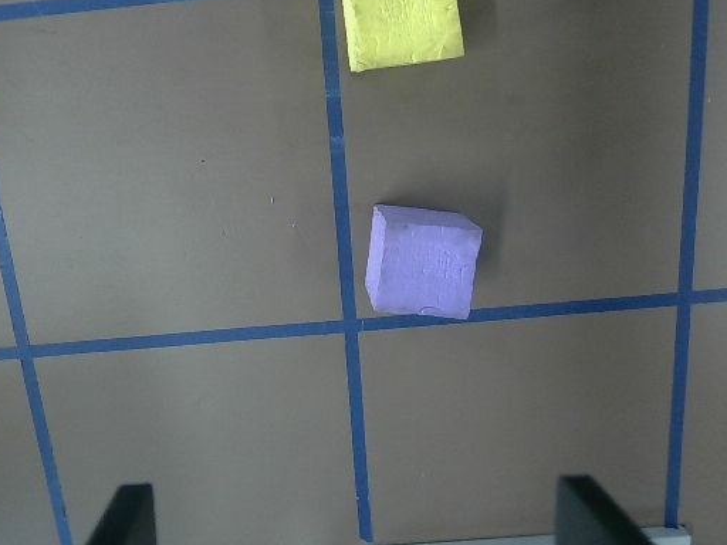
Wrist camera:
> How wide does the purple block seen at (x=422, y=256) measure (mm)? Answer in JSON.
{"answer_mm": 69}
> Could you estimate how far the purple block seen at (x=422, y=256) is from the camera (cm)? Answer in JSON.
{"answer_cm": 41.1}
